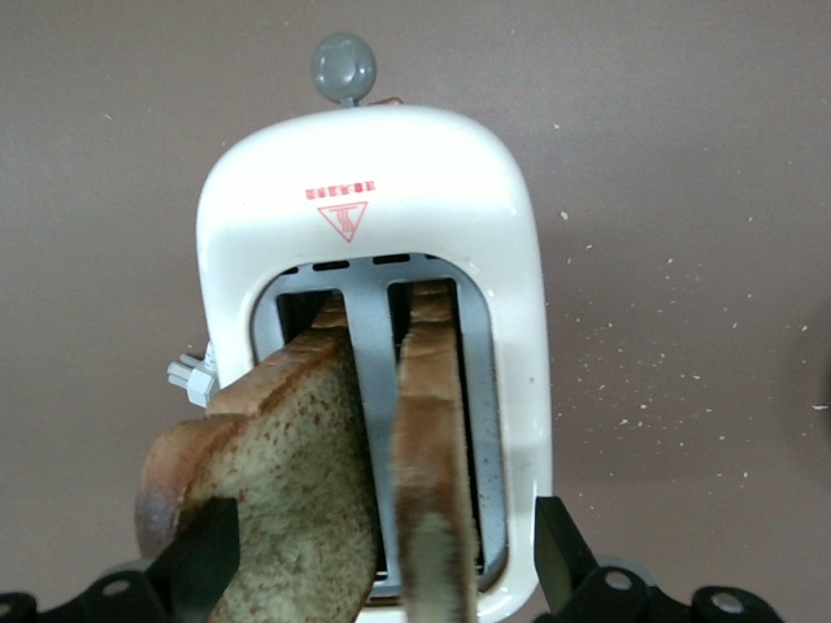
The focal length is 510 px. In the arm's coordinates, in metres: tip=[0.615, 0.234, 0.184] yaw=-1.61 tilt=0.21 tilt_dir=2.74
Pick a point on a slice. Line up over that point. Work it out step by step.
Slice: at (278, 447)
Where the gripper would land: (401, 445)
Offset right in the image ~ -0.035 m
Offset up in the image ~ 0.021 m
Image right, in the arm's axes = (cos(yaw), sin(yaw)) = (cos(-1.61), sin(-1.61)) = (-0.039, -0.999)
Image up, in the arm's axes = (-sin(yaw), cos(yaw)) = (0.999, -0.039)
Move = offset right * image right + offset up * image up = -0.035 * (-0.039, -0.999) + 0.021 * (0.999, -0.039) = (0.022, 0.034) m
Goal = tip + move = (0.615, 0.234) + (0.022, 0.034) = (0.637, 0.268) m
Length of the move = sqrt(0.022**2 + 0.034**2) = 0.040 m
Lined up before the move (within 0.02 m)? 0.040 >= 0.02, so no
